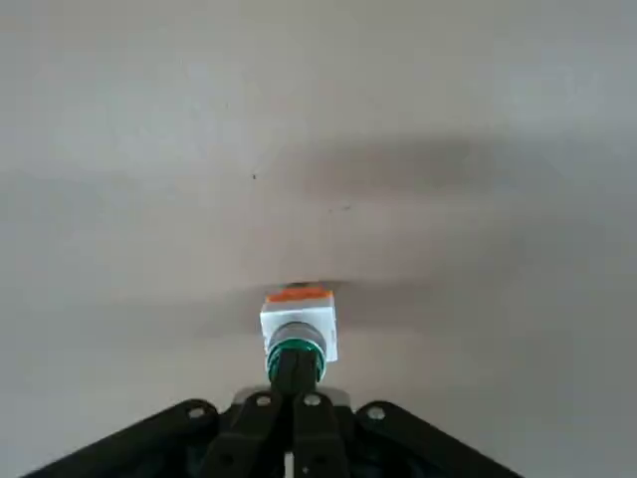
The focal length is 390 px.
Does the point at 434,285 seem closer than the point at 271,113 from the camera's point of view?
No

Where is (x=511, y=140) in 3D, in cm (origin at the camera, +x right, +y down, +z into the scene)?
(10.5, -5.7, 21.1)

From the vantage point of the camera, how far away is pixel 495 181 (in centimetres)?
21.7

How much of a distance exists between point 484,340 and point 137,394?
0.734ft

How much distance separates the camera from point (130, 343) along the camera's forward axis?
0.240 m

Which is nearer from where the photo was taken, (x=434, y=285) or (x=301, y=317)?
(x=301, y=317)

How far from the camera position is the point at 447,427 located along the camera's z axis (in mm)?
254

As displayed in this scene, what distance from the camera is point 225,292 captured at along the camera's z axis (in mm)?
232

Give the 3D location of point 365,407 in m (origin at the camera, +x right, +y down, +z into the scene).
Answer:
(0.013, 0.045, 0.107)

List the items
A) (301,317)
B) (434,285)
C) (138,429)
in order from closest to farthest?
(138,429)
(301,317)
(434,285)

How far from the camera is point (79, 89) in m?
0.206

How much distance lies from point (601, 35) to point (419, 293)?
16.6 cm

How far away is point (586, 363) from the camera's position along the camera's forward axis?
0.797 feet

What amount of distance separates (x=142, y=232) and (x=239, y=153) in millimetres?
73

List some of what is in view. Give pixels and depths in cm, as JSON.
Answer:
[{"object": "green-capped pale stub switch", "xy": [300, 330], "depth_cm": 18.2}]

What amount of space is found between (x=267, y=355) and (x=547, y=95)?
199 mm

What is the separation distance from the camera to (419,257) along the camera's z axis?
0.227 m

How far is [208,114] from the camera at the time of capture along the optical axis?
0.209 m
